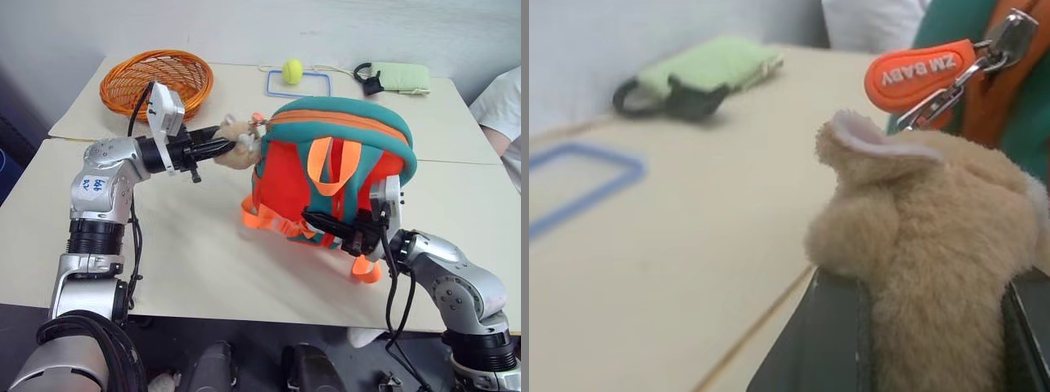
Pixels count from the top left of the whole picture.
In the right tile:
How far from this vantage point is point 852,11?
3.170 feet

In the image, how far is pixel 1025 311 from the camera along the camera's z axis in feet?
0.22

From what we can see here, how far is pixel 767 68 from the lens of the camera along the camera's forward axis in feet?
2.55

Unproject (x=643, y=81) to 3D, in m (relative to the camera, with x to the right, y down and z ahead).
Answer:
(-0.180, -0.142, 0.717)

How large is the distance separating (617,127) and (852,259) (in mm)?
633

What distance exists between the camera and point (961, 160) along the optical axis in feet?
0.28

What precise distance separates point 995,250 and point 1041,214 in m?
0.02

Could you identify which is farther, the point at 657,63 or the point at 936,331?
the point at 657,63

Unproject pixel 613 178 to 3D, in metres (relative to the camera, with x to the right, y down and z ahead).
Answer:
(-0.168, -0.016, 0.552)

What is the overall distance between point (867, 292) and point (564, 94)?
657mm

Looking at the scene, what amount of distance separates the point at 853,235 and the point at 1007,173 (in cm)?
3.2

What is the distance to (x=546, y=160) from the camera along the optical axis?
606mm

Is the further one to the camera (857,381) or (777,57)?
(777,57)

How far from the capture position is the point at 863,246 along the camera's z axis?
76 millimetres

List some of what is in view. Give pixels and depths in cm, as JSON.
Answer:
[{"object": "tan plush hamster charm", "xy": [947, 267], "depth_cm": 7.3}]

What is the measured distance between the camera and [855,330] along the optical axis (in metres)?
0.06

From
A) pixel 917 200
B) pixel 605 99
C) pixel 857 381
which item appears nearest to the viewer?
pixel 857 381

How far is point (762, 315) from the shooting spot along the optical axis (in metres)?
0.35
